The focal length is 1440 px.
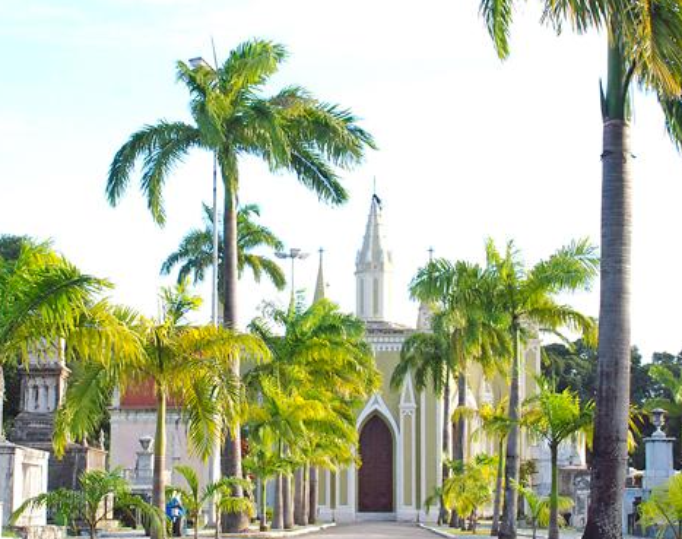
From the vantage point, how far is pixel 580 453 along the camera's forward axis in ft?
193

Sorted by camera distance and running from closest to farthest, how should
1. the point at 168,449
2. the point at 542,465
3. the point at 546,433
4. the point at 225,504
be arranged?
1. the point at 546,433
2. the point at 225,504
3. the point at 168,449
4. the point at 542,465

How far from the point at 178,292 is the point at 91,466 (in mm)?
17763

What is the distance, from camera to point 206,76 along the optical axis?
116 feet

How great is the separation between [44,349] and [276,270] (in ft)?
125

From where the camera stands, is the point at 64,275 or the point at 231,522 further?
the point at 231,522

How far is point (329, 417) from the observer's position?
4681 cm

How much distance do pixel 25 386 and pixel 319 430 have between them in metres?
12.5

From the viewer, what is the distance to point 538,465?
222 ft

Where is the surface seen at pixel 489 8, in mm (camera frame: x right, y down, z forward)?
(2383, -4194, 23246)

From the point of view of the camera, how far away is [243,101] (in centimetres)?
3587

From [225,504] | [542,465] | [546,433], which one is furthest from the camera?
[542,465]

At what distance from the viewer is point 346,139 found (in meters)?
37.3

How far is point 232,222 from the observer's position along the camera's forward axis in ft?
118

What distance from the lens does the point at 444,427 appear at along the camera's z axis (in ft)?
202

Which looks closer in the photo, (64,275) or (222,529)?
(64,275)

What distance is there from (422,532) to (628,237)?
109 ft

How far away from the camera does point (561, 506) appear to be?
2679cm

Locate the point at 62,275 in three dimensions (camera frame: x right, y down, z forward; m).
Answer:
(-2.86, 0.06, 14.59)

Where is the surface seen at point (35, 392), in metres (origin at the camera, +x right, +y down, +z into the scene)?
(-8.58, 3.45, 40.01)

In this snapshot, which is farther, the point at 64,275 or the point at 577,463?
the point at 577,463

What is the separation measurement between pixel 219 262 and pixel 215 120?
747 inches

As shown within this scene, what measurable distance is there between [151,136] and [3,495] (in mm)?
9810
